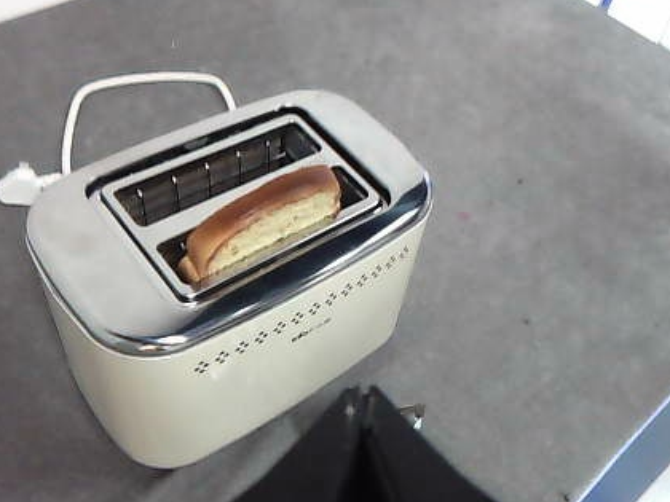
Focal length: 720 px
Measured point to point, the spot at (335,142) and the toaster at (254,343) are 15.7 cm apart.
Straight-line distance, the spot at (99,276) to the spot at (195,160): 11.2 cm.
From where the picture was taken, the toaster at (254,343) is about 43.6 cm away.
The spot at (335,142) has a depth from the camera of 50.6 cm.
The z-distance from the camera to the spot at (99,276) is 41.3 cm.
